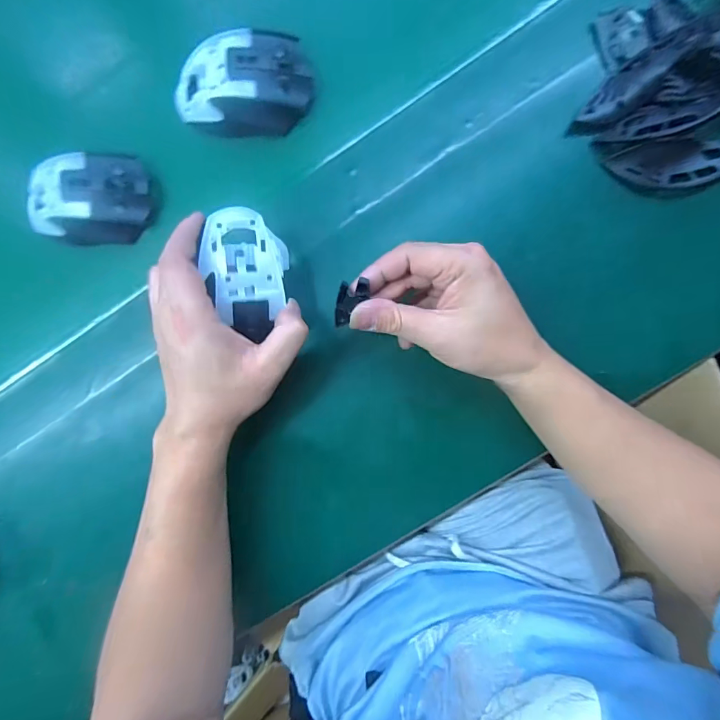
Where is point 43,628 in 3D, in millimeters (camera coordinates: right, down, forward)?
(-295, 251, 394)

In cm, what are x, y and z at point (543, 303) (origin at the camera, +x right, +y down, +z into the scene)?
(15.2, -4.7, 34.9)

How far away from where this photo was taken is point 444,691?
28.8 centimetres

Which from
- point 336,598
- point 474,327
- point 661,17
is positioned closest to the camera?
point 474,327

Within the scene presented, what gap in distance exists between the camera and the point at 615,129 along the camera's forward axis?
32.6 cm

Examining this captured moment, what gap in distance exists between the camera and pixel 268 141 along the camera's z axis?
361 mm

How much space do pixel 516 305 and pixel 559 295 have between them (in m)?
0.09

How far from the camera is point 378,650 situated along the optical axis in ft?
1.26

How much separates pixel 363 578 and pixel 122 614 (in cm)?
22.3

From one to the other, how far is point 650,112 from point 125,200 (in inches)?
16.47

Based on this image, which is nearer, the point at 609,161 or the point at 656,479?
the point at 656,479

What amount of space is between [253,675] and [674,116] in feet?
3.73

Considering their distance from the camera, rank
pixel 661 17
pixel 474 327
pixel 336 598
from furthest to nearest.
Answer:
pixel 336 598
pixel 661 17
pixel 474 327

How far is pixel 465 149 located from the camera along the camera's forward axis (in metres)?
0.35

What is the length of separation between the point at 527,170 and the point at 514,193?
20 mm

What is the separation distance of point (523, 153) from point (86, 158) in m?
0.36

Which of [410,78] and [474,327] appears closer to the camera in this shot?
[474,327]

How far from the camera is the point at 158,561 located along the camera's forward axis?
0.29m

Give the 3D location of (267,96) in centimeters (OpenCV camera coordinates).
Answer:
(-7.4, -21.0, 33.7)

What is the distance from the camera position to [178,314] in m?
0.27

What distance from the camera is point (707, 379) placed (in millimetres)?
357

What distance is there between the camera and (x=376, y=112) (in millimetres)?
355

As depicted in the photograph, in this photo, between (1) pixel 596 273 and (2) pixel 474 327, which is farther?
(1) pixel 596 273
